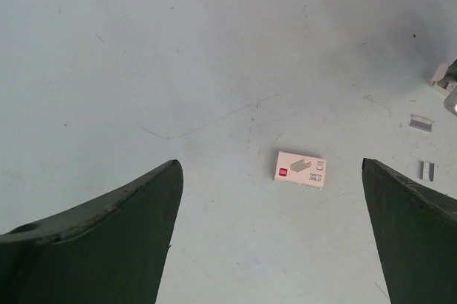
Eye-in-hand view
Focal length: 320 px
<question>I need the width of the small box. Roughly is fine.</question>
<answer>Approximately 3 centimeters</answer>
<question>how long the small box in real life
Roughly is fine.</question>
<answer>Approximately 5 centimeters</answer>
